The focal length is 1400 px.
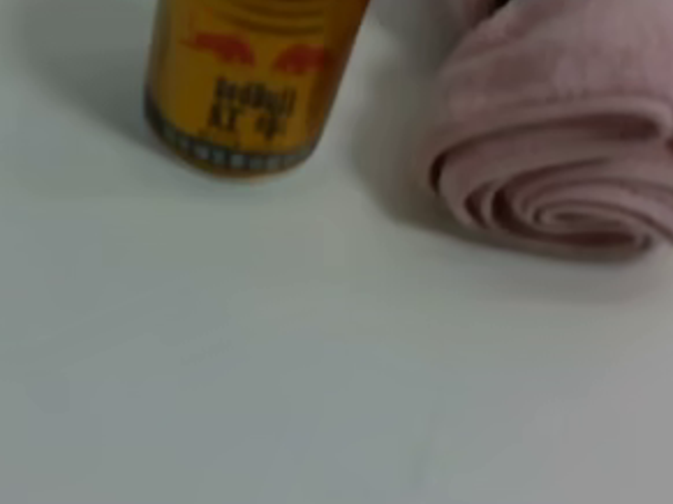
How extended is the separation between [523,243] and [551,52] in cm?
7.4

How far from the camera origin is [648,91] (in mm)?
427

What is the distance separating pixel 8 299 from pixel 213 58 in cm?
9.6

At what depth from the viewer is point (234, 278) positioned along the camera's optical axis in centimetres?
44.1

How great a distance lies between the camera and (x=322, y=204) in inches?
18.48

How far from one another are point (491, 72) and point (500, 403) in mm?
102

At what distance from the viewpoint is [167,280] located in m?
0.433

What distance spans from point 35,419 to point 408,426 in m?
0.110

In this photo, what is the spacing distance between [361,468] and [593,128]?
0.416ft

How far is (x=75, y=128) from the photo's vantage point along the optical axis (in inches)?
18.24

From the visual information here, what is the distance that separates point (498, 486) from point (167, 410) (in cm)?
9.8

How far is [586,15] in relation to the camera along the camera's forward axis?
1.432ft

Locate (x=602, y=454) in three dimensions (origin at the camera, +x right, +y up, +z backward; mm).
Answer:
(78, -60, -433)

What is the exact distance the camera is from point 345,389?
0.425 metres

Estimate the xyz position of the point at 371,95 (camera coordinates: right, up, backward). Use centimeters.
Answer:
(1.2, 5.6, -50.9)

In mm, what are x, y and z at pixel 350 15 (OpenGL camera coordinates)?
(4, 71, -420)

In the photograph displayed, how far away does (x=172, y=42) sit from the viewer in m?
0.433

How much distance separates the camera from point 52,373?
40.2 cm
